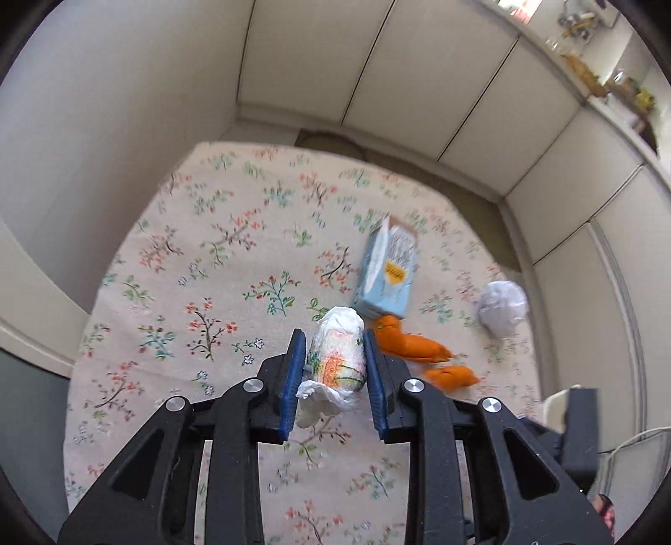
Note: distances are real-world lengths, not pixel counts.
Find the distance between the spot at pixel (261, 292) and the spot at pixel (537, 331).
roughly 973 mm
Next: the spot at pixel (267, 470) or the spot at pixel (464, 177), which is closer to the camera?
the spot at pixel (267, 470)
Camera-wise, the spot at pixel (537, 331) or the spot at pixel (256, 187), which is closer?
the spot at pixel (256, 187)
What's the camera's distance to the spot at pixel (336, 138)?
roughly 881 mm
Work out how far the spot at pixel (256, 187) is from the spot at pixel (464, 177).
roughly 965 mm
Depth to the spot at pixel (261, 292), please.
roughly 248 mm
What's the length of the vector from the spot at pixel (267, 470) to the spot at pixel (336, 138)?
roughly 984 mm
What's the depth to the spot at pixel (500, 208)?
roughly 1037 mm
